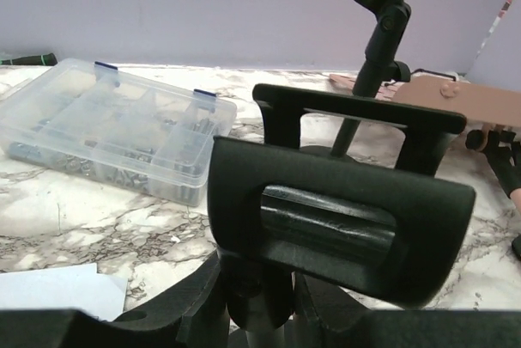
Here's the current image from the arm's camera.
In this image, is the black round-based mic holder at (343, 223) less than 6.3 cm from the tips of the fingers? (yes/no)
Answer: No.
